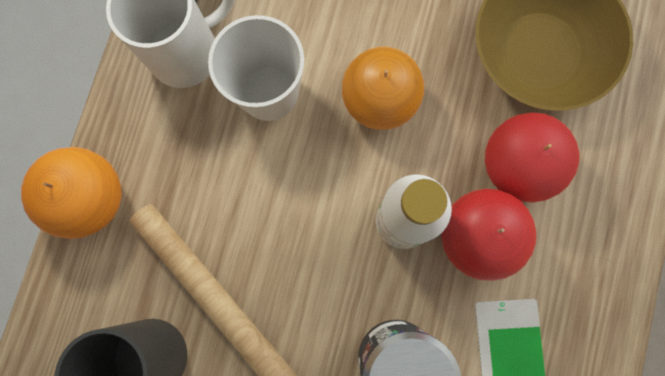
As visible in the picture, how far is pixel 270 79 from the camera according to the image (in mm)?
532

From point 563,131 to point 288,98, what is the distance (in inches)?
8.80

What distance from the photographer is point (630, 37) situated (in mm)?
496

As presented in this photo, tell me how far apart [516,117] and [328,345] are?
25.3cm

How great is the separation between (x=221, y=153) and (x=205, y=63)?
83 mm

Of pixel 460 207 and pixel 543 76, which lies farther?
pixel 543 76

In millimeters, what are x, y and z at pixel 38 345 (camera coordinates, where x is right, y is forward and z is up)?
(-259, 502, -139)

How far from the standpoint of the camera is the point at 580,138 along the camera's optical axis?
52.2cm

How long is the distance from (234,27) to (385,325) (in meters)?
0.271

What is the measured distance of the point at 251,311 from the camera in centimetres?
50.3

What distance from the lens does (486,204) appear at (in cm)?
44.9

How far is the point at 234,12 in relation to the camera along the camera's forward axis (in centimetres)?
54.7

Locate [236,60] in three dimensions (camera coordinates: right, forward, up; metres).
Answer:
(-0.084, 0.497, 0.111)

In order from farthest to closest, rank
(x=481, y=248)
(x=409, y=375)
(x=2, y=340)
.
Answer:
(x=2, y=340) > (x=481, y=248) > (x=409, y=375)

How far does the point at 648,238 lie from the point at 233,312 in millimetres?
372

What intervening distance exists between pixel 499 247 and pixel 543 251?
90 mm

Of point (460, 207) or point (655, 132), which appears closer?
point (460, 207)

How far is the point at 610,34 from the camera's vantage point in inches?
20.19

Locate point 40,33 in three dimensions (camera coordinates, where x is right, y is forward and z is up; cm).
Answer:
(-68.4, 133.2, 36.3)

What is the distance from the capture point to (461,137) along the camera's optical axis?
524 millimetres

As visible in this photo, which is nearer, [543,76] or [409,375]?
[409,375]

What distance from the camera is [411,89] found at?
0.471 m

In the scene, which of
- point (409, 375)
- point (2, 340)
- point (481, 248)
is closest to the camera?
point (409, 375)
